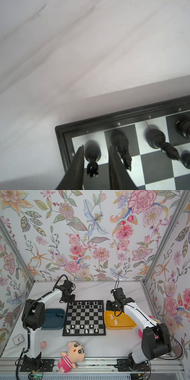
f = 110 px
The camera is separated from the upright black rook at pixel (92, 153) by 110 mm.
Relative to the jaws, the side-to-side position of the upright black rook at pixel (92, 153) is 3 mm left.
